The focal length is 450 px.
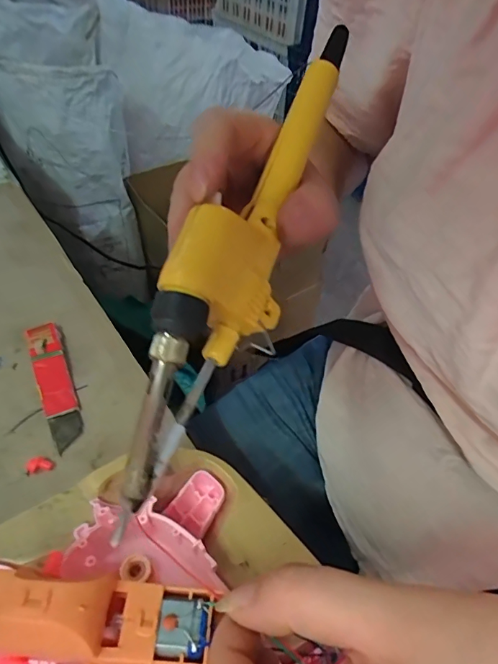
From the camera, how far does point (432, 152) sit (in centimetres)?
20.0

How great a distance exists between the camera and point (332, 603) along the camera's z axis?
0.129 m

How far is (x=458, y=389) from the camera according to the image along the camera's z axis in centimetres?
20.7

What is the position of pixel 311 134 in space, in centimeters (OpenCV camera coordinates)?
(2.8, -8.7, 19.8)

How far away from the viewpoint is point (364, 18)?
0.845ft

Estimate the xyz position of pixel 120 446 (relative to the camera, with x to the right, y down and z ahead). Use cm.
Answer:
(-8.1, 7.2, 28.3)

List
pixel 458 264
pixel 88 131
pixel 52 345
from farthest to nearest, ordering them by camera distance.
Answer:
pixel 88 131, pixel 52 345, pixel 458 264

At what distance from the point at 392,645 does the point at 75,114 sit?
2.560ft

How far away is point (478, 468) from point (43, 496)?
0.774ft

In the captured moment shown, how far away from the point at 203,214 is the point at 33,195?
70.2 cm

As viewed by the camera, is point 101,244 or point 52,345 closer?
point 52,345

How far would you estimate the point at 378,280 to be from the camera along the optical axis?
0.810ft

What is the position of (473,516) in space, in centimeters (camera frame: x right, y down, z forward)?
(12.2, 10.0, 24.4)

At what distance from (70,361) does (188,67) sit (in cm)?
81.0

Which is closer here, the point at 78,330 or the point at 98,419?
the point at 98,419

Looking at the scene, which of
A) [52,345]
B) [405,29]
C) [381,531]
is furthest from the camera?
[52,345]

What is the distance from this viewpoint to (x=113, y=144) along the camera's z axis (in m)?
0.806

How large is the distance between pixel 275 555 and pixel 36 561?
106 millimetres

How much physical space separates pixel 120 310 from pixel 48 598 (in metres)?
0.736

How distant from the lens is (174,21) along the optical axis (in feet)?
2.958

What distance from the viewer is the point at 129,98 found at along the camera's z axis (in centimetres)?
83.9

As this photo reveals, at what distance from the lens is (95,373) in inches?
12.44

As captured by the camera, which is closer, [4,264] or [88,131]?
[4,264]
